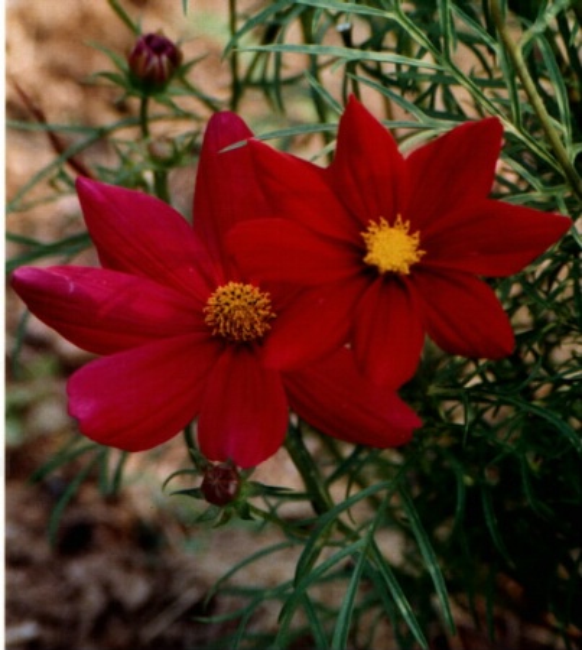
<question>Figure out the length of the red flower petal at [106, 306]. Tell me briefly.</question>
<answer>Roughly 3.1 cm.</answer>
<question>the red flower petal at [106, 306] how wide
Tell me briefly.</question>
<answer>1.3 cm wide.</answer>
<question>how big is the red flower at [198, 327] lengthwise
Tell me briefly.</question>
<answer>It measures roughly 6.6 cm.</answer>
